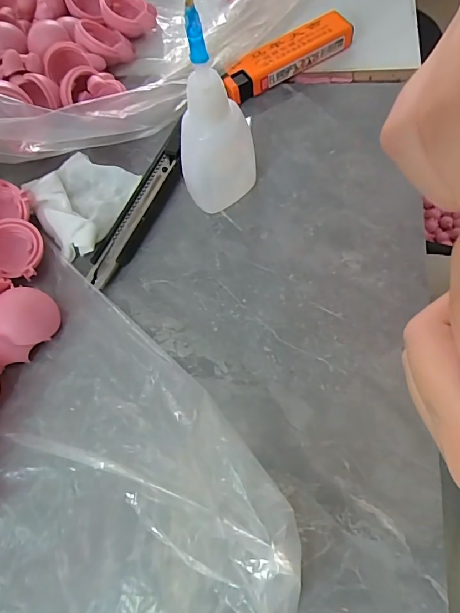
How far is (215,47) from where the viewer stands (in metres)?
0.23

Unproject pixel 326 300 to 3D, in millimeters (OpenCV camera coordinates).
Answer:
(44, -3, 185)

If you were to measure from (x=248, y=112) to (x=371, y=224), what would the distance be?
0.10 m

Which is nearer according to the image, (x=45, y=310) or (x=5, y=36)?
(x=45, y=310)

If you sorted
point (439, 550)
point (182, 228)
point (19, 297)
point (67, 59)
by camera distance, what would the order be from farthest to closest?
point (67, 59), point (182, 228), point (19, 297), point (439, 550)

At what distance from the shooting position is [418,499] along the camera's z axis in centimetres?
15.1

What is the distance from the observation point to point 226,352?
18.0 centimetres

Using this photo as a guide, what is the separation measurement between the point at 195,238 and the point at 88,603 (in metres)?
0.16

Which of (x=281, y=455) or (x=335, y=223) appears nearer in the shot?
(x=281, y=455)

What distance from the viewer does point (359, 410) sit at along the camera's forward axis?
0.17 m

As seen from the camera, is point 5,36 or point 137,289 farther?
point 5,36

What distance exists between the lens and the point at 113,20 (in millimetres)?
248

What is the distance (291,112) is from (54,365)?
0.18m

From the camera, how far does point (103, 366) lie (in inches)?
7.13

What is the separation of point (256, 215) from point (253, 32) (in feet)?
0.38

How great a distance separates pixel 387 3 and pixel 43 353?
0.947ft

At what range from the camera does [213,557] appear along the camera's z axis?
13.3 centimetres

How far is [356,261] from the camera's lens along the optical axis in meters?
0.19

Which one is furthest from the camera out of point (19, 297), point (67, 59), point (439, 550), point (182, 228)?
point (67, 59)

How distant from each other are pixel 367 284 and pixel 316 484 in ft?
0.29

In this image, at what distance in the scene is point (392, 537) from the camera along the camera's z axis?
0.15 meters

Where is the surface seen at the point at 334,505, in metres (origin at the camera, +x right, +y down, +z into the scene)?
(0.039, 0.075, 0.153)

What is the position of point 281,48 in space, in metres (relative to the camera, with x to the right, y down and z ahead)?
(0.029, -0.145, 0.229)
